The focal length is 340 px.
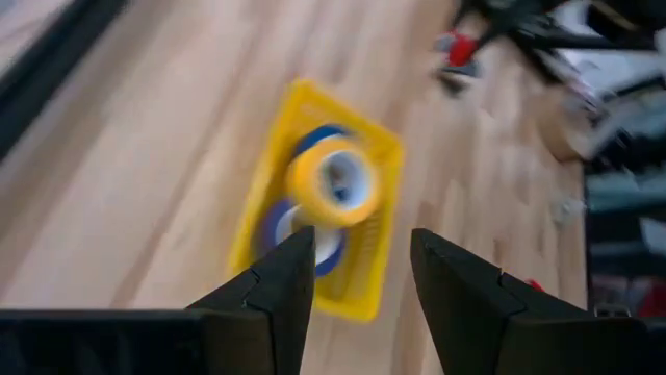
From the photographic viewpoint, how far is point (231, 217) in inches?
10.13

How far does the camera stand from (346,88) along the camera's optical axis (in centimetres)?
35.5

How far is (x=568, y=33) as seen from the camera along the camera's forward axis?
0.597 meters

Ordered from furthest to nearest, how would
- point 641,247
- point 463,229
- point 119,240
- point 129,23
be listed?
1. point 641,247
2. point 463,229
3. point 129,23
4. point 119,240

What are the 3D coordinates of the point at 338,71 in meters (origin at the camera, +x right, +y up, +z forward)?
(0.003, 0.126, 0.355)

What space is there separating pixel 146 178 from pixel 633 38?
34.6 cm

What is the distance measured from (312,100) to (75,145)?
16.1 centimetres

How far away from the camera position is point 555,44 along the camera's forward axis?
24.08 inches

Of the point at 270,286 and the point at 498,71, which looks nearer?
the point at 270,286

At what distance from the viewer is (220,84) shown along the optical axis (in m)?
0.277

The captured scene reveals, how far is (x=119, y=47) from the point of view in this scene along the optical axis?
23.9 centimetres

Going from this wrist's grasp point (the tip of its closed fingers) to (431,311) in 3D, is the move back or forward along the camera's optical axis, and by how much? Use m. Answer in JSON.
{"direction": "back", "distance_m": 0.019}

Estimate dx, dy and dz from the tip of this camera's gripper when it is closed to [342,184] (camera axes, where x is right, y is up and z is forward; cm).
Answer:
(-0.5, 2.3, 13.4)

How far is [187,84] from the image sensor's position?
261 millimetres

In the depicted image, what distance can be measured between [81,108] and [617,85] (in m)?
0.774

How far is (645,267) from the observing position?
1.098 m

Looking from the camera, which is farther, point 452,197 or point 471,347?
point 452,197

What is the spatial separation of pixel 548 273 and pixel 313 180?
18.03 inches

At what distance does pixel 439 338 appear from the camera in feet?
0.281

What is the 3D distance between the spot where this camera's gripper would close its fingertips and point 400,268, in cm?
24.5

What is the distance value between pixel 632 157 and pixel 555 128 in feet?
1.328

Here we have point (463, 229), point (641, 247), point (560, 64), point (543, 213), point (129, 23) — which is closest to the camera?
point (129, 23)

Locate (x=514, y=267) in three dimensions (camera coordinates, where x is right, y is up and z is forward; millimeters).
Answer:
(243, -104, 455)

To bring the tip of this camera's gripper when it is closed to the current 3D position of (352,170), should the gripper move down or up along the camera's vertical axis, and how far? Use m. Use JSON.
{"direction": "up", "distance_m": 0.034}

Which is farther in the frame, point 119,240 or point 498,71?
point 498,71

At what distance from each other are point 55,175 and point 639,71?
0.782 m

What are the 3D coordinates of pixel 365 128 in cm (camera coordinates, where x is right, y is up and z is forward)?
(2.5, 5.1, 28.1)
